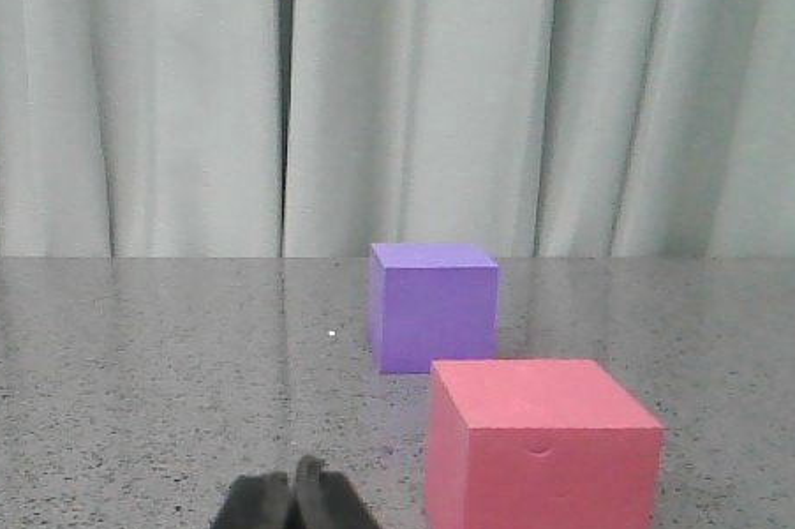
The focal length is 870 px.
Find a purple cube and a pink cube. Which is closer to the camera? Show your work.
Purple cube: pixel (434, 291), depth ≈ 45.9 cm
Pink cube: pixel (543, 450), depth ≈ 27.1 cm
Depths: 27.1 < 45.9
Closer to the camera: pink cube
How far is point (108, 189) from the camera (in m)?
0.70
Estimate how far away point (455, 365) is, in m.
0.32
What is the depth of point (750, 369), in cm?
48.9
